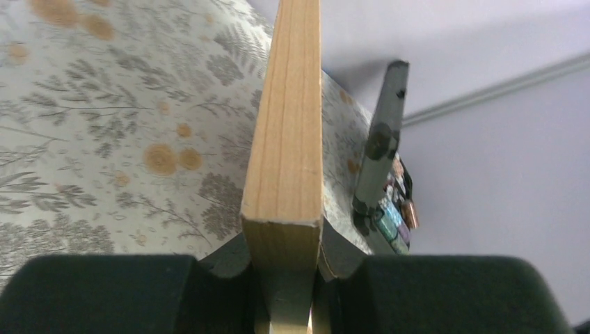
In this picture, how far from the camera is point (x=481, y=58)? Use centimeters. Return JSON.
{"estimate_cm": 75.1}

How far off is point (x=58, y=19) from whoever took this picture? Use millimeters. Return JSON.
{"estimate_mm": 300}

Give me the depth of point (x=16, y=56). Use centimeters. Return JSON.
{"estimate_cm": 26.6}

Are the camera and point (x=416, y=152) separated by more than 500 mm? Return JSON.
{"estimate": true}

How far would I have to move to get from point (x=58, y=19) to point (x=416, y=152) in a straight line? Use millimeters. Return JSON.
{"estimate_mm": 929}

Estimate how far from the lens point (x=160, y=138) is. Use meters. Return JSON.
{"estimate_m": 0.358}

